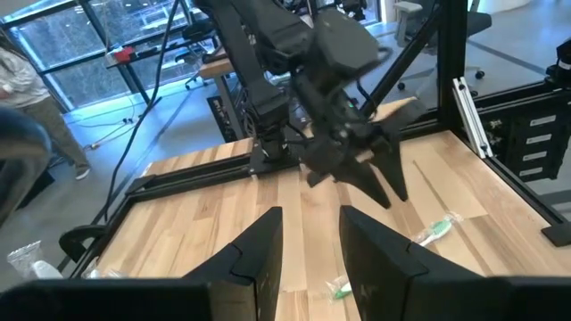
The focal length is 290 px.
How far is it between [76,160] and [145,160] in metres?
0.923

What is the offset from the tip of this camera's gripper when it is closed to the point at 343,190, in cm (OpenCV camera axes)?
(9.0, 3.0, 41.1)

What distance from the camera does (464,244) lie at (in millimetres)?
371

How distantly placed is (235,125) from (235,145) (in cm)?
118.4

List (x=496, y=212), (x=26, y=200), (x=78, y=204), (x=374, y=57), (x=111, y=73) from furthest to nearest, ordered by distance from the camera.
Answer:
(x=111, y=73) → (x=26, y=200) → (x=78, y=204) → (x=496, y=212) → (x=374, y=57)

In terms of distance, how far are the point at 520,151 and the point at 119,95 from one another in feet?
16.884

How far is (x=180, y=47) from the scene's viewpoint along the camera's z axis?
3913 mm

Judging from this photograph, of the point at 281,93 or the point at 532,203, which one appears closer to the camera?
the point at 532,203

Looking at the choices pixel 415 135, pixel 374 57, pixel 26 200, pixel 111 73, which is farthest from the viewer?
pixel 111 73

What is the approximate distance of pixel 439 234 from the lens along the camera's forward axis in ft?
1.281

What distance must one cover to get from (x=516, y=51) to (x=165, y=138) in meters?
3.649

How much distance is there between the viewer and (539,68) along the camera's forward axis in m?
2.354

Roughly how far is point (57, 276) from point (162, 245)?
0.265 meters

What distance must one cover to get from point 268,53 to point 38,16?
532.4 cm

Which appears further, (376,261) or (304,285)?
(304,285)

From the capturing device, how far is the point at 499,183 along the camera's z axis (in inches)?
17.20

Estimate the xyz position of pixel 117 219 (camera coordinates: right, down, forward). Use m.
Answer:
(-0.368, 0.123, 0.621)

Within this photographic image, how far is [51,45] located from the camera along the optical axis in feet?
13.658

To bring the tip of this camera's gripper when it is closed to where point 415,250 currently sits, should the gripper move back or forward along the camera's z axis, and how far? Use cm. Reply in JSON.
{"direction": "back", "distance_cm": 3.9}

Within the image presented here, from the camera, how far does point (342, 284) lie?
14.64 inches

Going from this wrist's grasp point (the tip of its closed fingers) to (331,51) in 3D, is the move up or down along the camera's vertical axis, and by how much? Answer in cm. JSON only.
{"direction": "up", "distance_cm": 13.3}

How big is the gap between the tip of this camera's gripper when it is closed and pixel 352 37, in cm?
25.3

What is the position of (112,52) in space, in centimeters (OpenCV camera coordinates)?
(-239.2, -152.5, 392.3)

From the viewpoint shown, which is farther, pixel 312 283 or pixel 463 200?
pixel 463 200

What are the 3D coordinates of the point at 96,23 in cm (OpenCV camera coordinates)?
(-266.3, -195.3, 399.4)

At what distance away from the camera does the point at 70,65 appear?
14.158 ft

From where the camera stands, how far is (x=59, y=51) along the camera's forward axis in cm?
420.2
